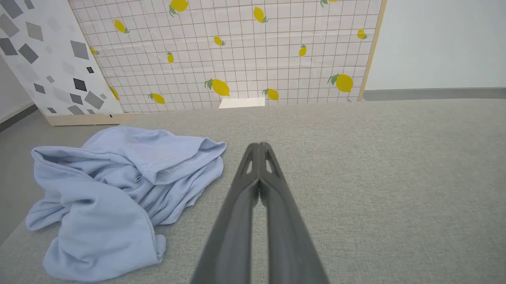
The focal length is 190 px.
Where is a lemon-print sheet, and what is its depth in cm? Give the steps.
Location: (188, 53)
Endpoints: (95, 56), (368, 56)
Span in the image = 368 - 95 = 273 px
True span ≈ 119.8 cm
Distance = focal length * true span / span in the image = 190 * 119.8 / 273 = 83.4 cm
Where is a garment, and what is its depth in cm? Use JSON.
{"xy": [121, 184], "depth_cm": 19.6}
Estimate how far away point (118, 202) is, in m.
0.176
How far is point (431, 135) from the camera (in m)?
0.304
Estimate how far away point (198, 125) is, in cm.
38.3
